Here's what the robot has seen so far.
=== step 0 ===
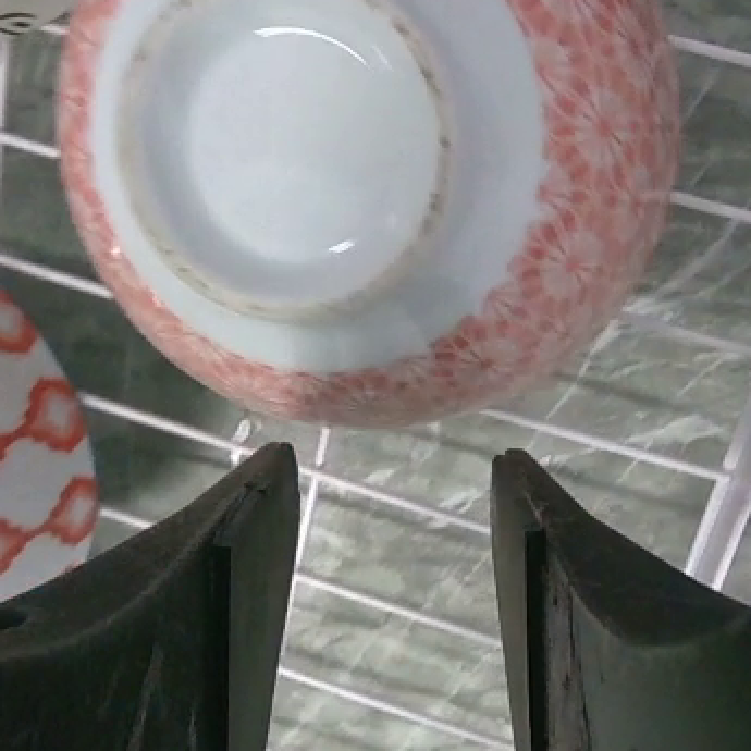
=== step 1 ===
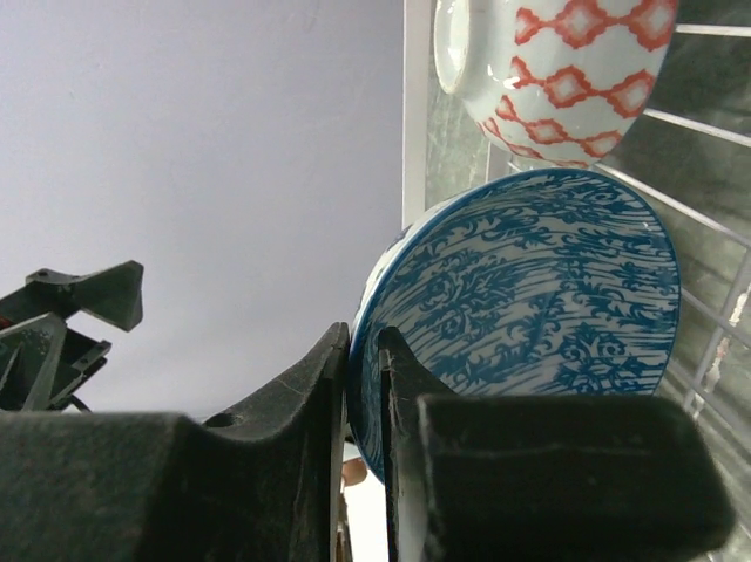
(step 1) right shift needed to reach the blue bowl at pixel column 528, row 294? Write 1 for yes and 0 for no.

1

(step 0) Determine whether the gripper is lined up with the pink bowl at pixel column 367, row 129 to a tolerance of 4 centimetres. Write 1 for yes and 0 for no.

0

